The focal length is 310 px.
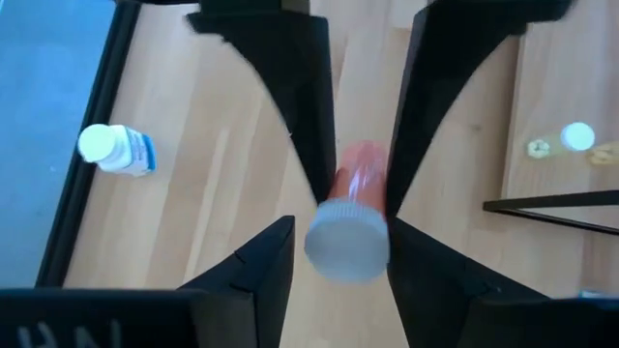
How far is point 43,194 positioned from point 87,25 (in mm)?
748

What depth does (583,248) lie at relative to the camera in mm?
375

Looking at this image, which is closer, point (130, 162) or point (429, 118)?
point (429, 118)

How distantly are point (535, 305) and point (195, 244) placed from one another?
1.264 feet

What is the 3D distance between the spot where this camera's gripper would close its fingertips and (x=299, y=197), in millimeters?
281

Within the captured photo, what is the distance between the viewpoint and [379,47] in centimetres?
41.0

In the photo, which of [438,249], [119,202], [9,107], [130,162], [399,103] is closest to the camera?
[438,249]

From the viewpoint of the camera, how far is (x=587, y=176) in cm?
34.4

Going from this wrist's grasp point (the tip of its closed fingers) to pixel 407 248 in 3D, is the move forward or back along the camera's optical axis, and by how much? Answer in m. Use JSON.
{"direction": "back", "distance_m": 0.025}

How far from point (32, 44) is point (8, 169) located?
0.556 metres

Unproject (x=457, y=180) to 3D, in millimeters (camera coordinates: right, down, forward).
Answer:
(182, 5, 390)

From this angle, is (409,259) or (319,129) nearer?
(409,259)

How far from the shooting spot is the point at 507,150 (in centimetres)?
39.4

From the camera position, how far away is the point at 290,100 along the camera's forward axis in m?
0.103

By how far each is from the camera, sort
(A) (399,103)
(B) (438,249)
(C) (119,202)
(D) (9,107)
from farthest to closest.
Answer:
1. (D) (9,107)
2. (C) (119,202)
3. (A) (399,103)
4. (B) (438,249)

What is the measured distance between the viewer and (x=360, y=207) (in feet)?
0.321

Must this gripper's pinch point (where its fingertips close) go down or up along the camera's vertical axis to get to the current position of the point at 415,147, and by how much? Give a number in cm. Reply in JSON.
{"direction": "up", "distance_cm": 2.8}

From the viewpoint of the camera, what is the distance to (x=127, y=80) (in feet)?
1.355

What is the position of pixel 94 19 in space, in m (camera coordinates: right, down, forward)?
(-0.932, -0.669, 1.323)

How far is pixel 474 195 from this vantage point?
387 millimetres

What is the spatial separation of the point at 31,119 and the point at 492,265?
5.586 feet

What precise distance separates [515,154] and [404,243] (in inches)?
13.23

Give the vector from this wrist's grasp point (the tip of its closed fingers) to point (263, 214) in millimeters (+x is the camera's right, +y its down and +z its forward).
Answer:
(-70, 28, 277)

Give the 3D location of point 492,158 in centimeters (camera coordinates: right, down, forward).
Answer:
(22.8, -2.3, 39.3)

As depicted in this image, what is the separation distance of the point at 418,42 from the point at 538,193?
34.2 cm

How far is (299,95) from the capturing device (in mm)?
101

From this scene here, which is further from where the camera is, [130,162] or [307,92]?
[130,162]
